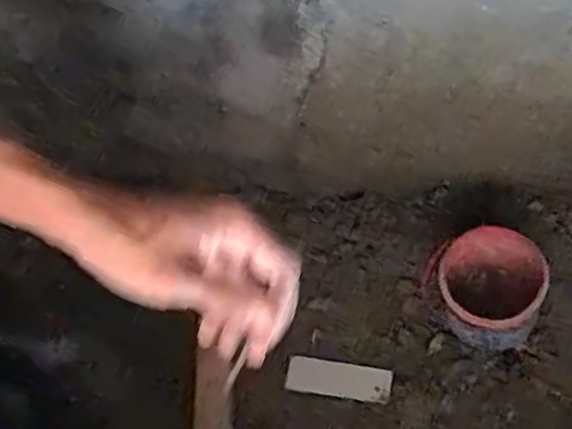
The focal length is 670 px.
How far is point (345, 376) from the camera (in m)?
1.263
